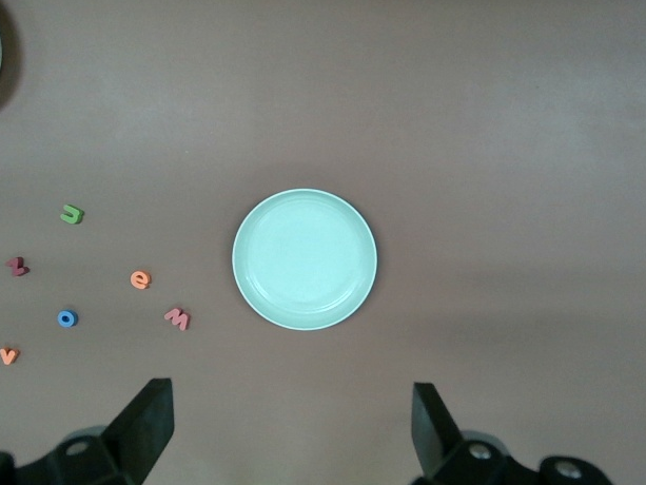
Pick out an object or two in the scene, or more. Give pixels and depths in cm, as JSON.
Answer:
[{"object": "green plate", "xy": [305, 258], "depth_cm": 58.0}]

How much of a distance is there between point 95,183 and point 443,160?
1.605 feet

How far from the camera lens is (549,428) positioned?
24.35 inches

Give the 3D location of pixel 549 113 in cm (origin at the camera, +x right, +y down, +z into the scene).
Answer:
(30.4, -17.3, 54.2)

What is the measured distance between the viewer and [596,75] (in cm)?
53.3

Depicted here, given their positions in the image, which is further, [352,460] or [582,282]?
[352,460]

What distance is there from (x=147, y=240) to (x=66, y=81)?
0.241m

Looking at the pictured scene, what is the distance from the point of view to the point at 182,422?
0.636 m

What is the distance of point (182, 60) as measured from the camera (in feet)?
1.783

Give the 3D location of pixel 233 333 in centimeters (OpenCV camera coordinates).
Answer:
(-13.4, 13.6, 60.8)

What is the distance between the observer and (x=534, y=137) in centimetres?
54.8

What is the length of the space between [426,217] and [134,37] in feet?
1.525

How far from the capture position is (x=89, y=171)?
57.3 cm

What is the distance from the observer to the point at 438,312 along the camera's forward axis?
23.35 inches

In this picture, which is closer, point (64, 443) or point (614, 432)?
point (64, 443)

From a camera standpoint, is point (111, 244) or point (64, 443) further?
point (111, 244)

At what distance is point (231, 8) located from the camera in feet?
1.742

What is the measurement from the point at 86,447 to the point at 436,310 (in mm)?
539
